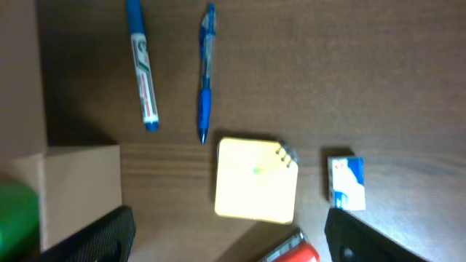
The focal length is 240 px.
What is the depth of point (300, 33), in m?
0.244
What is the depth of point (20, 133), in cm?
15.7
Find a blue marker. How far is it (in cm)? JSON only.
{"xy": [140, 62], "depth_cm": 24.4}
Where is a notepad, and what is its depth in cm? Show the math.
Position in the image: (258, 166)
Edge pixels: (217, 176), (295, 184)
Span in the image = sqrt((295 - 217)^2 + (184 - 176)^2) = 78 px
Real span ≈ 7.9 cm
Distance from the camera = focal length * real span / span in the image = 240 * 7.9 / 78 = 24.3 cm
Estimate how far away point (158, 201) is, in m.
0.264
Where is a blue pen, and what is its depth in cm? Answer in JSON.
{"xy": [207, 26], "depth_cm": 24.3}
